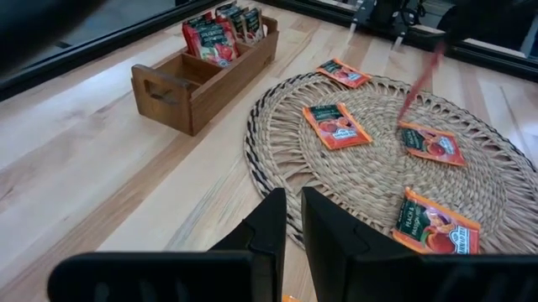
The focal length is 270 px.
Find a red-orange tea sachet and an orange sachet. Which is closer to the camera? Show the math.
Red-orange tea sachet: at (430, 143), depth ≈ 34.4 cm
Orange sachet: at (333, 68), depth ≈ 45.6 cm
Compare the depths: 34.4 < 45.6
Closer to the camera: red-orange tea sachet
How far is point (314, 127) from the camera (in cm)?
33.9
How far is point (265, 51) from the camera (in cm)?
42.7
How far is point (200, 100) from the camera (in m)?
0.295
